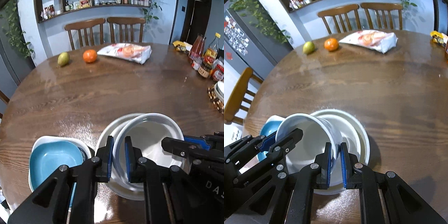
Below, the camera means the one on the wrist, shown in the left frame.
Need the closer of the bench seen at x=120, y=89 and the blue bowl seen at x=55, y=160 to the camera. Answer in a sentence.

I'd say the blue bowl.

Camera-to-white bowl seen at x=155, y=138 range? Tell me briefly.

About 13.3 cm.

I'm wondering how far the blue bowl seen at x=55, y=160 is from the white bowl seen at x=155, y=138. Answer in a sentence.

It comes to 19.3 cm.

